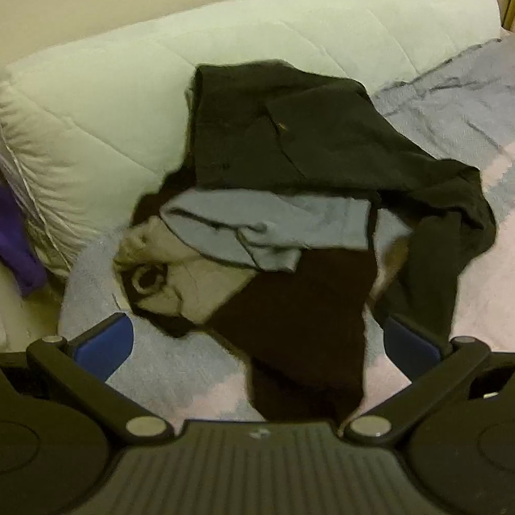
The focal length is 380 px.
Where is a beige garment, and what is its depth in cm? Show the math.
Pixel: (179, 282)
Endpoints: (158, 312), (193, 249)
Size in pixels = √((193 - 158)² + (312 - 249)²) = 72 px
True size ≈ 9.2 cm
Depth = focal length · true size / size in pixels = 380 · 9.2 / 72 = 48.6 cm
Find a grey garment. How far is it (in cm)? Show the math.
Pixel: (242, 226)
Endpoints: (165, 223), (367, 238)
Size in pixels = √((367 - 165)² + (238 - 223)²) = 203 px
True size ≈ 27.0 cm
Depth = focal length · true size / size in pixels = 380 · 27.0 / 203 = 50.5 cm
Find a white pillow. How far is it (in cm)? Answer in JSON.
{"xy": [82, 122], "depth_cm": 45.7}
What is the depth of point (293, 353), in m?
0.43
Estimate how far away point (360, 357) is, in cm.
43.2
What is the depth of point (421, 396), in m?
0.07
